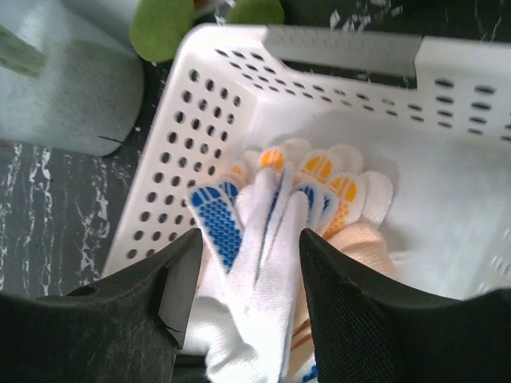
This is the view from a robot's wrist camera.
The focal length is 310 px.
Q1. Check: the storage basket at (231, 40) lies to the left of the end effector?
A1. Yes

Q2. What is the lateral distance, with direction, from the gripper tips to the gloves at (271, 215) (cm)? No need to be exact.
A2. 1 right

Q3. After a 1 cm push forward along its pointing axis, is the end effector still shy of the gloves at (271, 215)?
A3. Yes

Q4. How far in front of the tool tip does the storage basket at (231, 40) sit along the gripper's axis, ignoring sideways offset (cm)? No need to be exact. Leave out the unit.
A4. 11

